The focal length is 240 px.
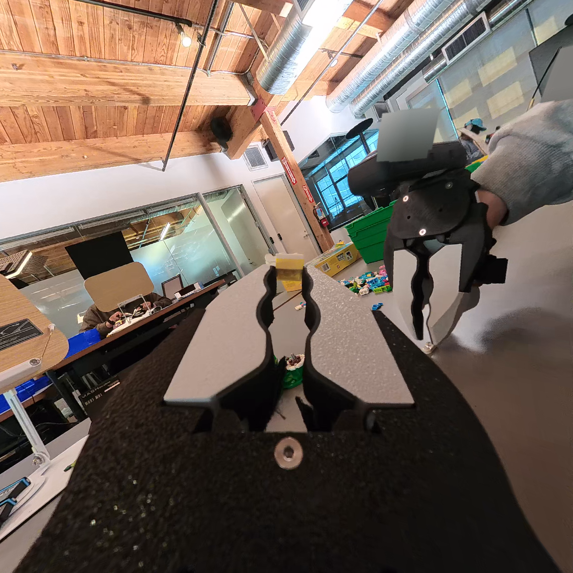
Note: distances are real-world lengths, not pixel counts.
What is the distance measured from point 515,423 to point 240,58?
14.973 ft

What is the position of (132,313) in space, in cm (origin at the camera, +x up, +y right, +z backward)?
(-19.4, -109.3, -170.5)

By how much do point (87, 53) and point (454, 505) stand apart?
12.715 ft

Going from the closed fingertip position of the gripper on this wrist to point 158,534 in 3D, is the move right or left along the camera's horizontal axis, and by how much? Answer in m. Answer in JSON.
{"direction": "left", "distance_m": 0.022}

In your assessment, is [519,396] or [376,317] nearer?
[376,317]

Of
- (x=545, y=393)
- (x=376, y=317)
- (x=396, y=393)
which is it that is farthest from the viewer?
(x=545, y=393)

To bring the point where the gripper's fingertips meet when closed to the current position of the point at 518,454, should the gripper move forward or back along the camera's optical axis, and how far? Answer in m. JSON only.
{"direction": "back", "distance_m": 0.018}

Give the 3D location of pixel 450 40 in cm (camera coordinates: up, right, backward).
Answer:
(456.3, 304.1, -445.8)

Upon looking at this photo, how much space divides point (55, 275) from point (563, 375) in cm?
440.0

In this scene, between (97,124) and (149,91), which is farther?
(97,124)

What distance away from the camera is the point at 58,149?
315.5cm

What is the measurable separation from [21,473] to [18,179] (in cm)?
411.7

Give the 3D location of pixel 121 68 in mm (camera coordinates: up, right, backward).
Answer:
(2361, -1789, -2599)

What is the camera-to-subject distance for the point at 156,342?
5.816 ft

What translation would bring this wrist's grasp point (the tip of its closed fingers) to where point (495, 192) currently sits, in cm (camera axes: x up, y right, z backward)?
(7.8, 19.3, -7.9)

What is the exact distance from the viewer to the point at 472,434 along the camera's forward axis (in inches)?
2.22

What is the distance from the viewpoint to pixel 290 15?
2.28m

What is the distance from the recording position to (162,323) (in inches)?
65.80

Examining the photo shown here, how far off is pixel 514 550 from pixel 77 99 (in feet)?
11.98

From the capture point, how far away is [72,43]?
2251 millimetres

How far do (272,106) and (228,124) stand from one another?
1.02 m

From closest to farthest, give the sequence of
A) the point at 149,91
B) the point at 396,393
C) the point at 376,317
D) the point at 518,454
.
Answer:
the point at 396,393, the point at 376,317, the point at 518,454, the point at 149,91

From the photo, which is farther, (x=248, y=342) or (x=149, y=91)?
(x=149, y=91)

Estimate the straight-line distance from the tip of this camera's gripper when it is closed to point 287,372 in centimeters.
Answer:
20.0

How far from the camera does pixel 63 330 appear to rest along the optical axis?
3.09 m

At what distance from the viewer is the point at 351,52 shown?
421.1 centimetres

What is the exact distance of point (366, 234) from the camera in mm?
666
